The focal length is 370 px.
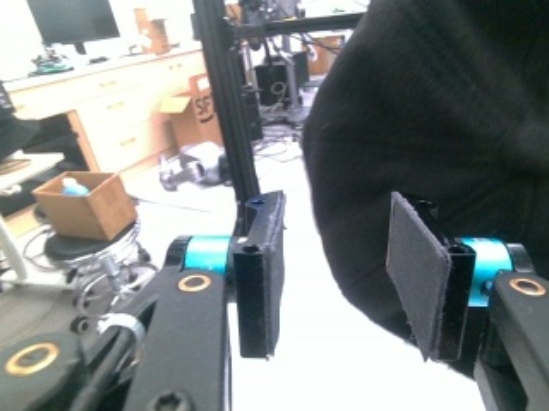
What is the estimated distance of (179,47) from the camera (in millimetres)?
3414

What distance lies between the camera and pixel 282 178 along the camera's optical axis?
2.723m

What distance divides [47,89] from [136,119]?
0.671m

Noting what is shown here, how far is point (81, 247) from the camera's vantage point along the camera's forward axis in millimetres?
1297

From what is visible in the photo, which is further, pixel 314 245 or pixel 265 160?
pixel 265 160

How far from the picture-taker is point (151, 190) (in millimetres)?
2742

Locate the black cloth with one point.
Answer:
(505, 127)

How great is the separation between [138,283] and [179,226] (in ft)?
2.080

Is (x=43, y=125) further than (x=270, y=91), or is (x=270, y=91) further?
(x=270, y=91)

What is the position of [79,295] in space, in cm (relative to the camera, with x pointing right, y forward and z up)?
(-80.1, 159.5, -37.3)

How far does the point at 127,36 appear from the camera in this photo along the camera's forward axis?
3.287 metres

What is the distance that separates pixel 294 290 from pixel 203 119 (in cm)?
273.2

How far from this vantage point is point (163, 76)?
3.235m

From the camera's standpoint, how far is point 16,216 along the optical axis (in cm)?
238.7

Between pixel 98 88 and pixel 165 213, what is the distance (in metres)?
1.125

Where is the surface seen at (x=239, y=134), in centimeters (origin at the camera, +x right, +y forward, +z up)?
(-13.1, 143.1, 27.0)

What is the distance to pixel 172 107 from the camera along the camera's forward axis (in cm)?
308.2

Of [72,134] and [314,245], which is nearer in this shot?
[314,245]
